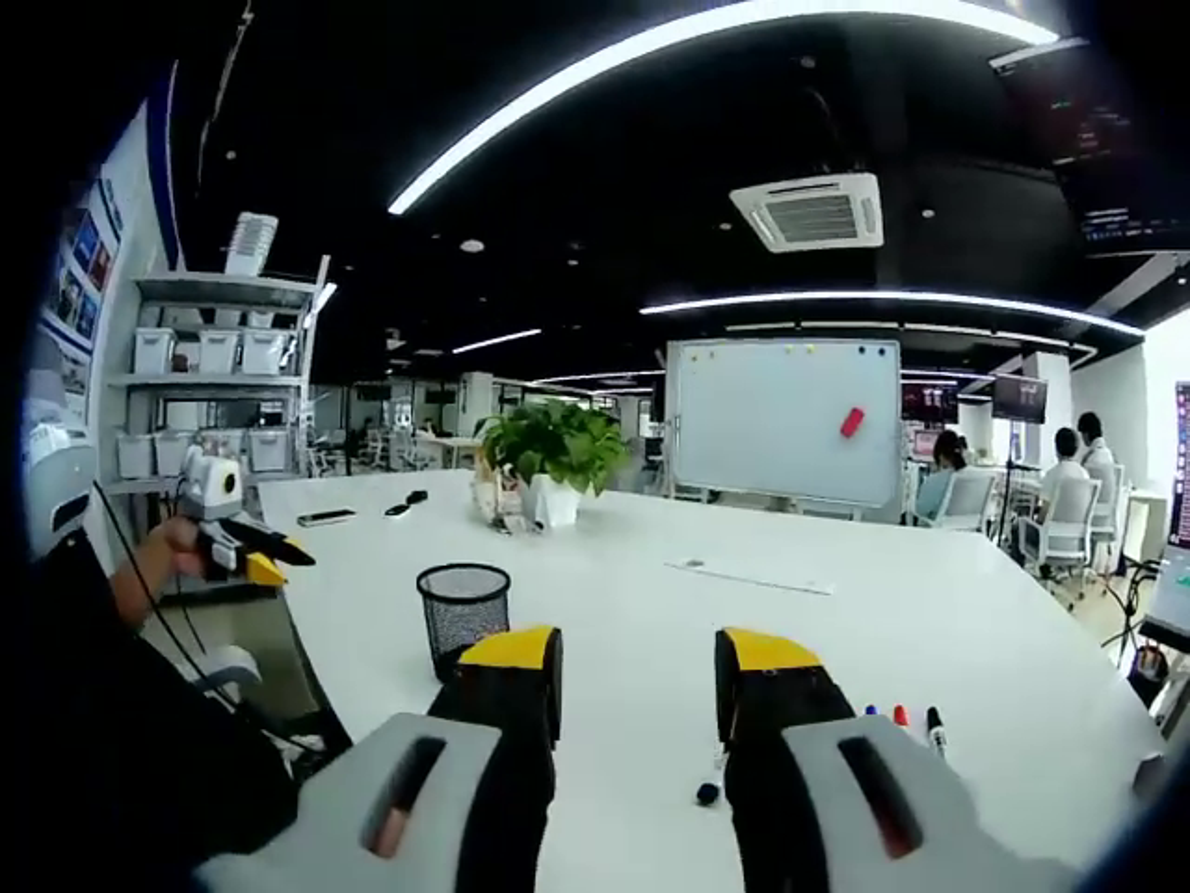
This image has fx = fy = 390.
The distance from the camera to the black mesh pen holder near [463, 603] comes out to 282 mm.
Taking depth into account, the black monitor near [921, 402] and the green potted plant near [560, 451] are 3181 mm apart.
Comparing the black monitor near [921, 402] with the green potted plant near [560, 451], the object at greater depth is the black monitor.
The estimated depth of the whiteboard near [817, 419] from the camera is 1301 mm.
